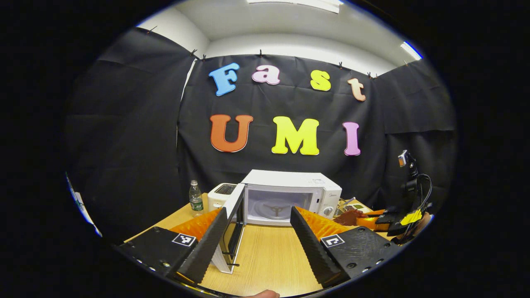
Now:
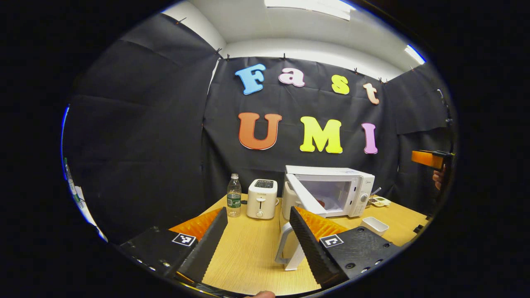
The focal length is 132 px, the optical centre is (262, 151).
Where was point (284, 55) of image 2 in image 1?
[260, 52]
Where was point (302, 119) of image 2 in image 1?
[275, 119]
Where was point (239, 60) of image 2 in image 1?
[215, 60]
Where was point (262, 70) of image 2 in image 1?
[235, 69]
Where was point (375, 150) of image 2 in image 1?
[357, 152]
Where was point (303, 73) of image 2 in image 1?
[279, 70]
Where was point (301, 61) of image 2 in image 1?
[278, 57]
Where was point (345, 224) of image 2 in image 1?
hidden
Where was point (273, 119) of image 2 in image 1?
[244, 121]
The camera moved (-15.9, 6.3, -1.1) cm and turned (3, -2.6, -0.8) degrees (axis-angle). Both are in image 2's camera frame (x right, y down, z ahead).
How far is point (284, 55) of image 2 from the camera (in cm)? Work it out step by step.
In image 1: (260, 52)
Lens distortion: too large to triangulate
Estimated depth ≈ 89.1 cm
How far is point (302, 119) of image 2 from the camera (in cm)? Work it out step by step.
In image 1: (275, 119)
Lens distortion: too large to triangulate
Estimated depth ≈ 89.0 cm
